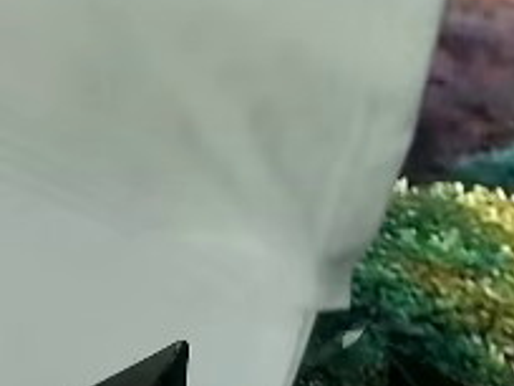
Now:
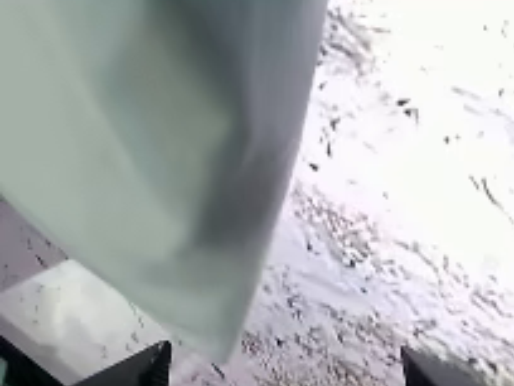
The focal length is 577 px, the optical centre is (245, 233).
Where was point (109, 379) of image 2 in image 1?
on the gripper
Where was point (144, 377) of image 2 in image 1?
on the gripper
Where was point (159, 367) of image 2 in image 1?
on the gripper
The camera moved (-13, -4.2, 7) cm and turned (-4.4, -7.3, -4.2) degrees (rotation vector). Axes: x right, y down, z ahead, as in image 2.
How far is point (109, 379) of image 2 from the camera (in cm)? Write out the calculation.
Same point in image 1: it moves with the camera, so can't triangulate
Depth by eye ≈ 15.6 cm
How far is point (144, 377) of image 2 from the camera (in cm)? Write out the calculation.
Same point in image 1: it moves with the camera, so can't triangulate
Depth by eye ≈ 16.7 cm
